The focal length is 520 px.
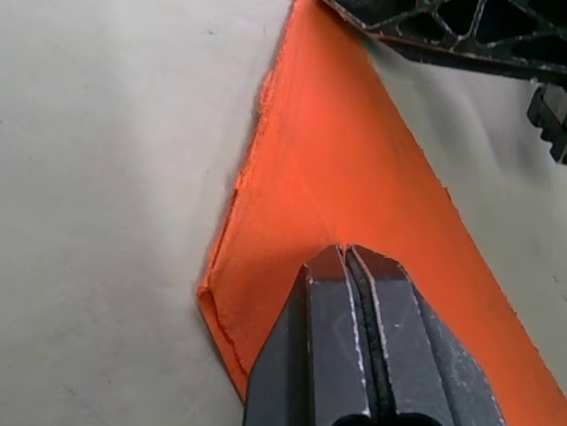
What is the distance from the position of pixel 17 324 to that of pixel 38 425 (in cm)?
1.5

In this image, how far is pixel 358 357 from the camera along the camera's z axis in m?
0.064

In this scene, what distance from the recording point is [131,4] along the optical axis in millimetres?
108

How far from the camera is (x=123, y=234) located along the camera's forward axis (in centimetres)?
8.9

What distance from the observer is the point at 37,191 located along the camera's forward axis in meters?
0.086

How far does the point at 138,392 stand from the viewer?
80 mm

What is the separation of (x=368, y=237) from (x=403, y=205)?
0.050ft

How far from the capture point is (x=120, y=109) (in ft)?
0.322

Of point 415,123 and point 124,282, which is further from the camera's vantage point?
point 415,123

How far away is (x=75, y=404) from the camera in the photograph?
0.076 m

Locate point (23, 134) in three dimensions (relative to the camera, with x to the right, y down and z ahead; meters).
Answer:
(-0.043, -0.013, 0.089)

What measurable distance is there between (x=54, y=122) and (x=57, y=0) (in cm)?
2.6

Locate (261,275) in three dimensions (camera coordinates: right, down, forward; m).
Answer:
(-0.004, 0.011, 0.089)

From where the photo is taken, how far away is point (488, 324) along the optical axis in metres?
0.120

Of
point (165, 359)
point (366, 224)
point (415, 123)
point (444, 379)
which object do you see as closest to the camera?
point (444, 379)

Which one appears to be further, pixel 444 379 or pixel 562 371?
pixel 562 371

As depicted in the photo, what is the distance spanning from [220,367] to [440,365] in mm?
38

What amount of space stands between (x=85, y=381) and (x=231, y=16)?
0.082m

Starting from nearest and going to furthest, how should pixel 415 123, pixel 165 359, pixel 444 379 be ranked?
pixel 444 379 → pixel 165 359 → pixel 415 123

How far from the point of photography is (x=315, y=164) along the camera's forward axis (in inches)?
4.23

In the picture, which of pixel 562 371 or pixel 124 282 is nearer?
pixel 124 282

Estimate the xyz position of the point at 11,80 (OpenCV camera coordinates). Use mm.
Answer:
(-46, -22, 91)

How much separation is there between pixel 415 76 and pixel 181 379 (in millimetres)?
107
